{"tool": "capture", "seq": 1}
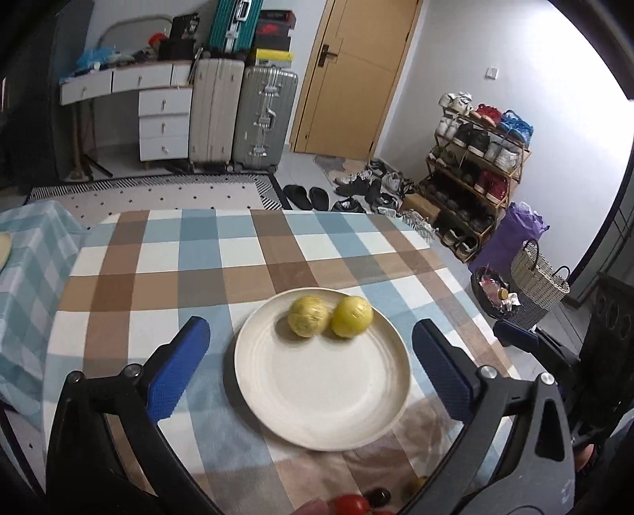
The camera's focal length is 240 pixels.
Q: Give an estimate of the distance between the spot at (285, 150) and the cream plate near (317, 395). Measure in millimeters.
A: My estimate is 2215 millimetres.
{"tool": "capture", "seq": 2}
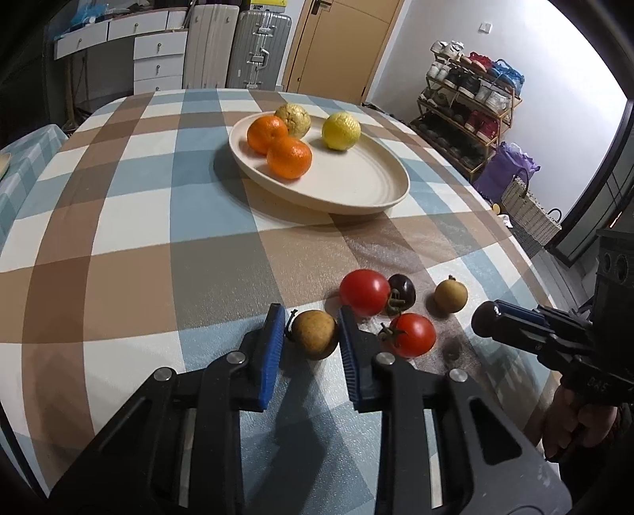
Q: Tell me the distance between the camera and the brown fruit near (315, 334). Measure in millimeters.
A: That's 112 millimetres.
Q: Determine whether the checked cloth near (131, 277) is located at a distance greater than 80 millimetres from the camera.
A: yep
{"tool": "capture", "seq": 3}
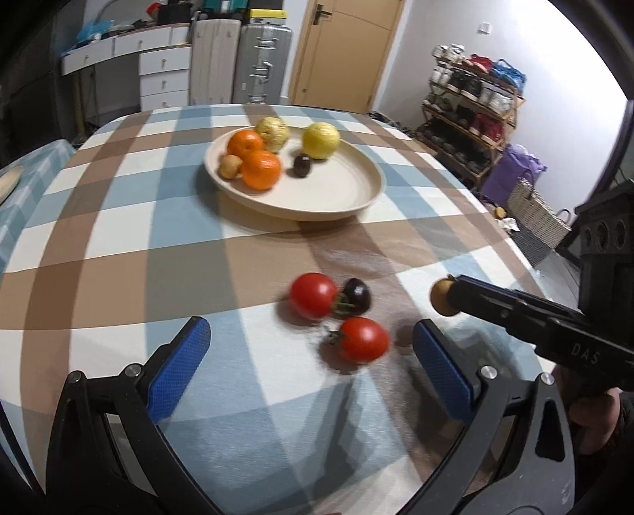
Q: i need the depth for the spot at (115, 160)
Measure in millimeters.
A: About 238 millimetres from the camera.
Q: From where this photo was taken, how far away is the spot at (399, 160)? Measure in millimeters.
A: 391 millimetres from the camera.
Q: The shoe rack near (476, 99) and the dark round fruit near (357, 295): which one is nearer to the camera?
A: The dark round fruit is closer to the camera.
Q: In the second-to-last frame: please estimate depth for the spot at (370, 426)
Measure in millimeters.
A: Around 106 millimetres.
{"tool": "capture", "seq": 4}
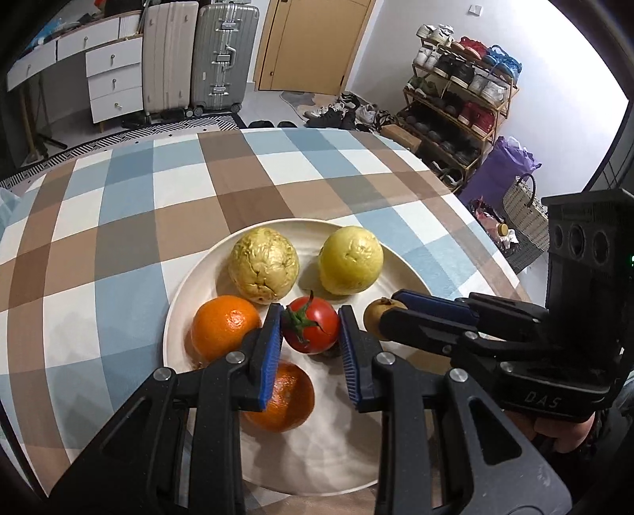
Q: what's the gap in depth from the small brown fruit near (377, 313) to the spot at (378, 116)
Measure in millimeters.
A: 1520 millimetres more distance.
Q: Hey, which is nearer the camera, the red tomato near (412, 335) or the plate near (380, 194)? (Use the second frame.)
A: It's the red tomato.
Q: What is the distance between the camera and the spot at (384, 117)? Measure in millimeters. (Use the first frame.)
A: Roughly 2197 millimetres from the viewpoint.
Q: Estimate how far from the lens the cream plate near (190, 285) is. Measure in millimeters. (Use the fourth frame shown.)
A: Estimated at 140 millimetres.
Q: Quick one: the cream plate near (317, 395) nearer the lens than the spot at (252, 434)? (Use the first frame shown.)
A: nope
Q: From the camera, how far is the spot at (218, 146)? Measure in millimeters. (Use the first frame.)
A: Its depth is about 1418 millimetres.
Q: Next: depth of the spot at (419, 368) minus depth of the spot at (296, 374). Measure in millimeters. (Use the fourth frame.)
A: Estimated 45 millimetres.
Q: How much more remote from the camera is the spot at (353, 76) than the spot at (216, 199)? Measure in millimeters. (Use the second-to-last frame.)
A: 1757 millimetres behind.
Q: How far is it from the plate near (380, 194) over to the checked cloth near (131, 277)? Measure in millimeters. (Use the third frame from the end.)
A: It's about 241 millimetres.
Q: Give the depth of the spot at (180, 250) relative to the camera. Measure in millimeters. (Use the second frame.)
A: About 148 millimetres from the camera.
